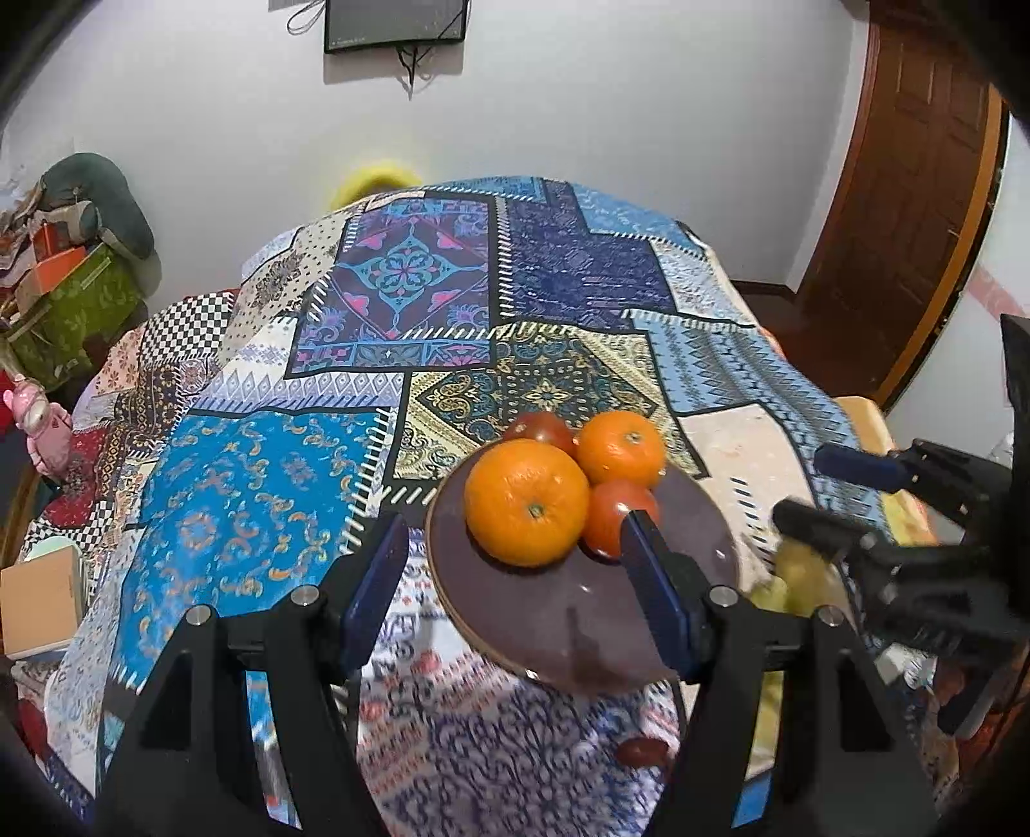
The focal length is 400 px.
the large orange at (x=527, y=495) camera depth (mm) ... 189
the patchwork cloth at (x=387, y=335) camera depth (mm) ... 360
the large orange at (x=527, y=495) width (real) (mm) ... 65
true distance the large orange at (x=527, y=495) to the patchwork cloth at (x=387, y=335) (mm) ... 242
